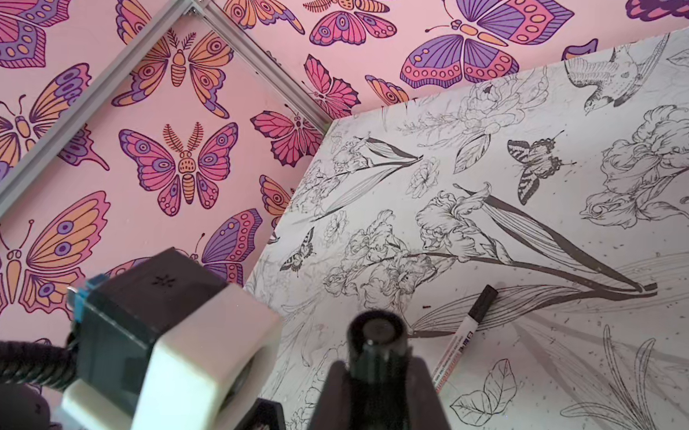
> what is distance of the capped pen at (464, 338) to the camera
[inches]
approx. 14.8 in
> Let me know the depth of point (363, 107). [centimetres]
approx. 82.2 cm
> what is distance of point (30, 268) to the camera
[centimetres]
approx. 66.4 cm
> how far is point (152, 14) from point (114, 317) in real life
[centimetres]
approx. 78.7 cm
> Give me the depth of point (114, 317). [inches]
approx. 4.2 in
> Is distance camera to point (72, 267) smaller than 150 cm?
yes
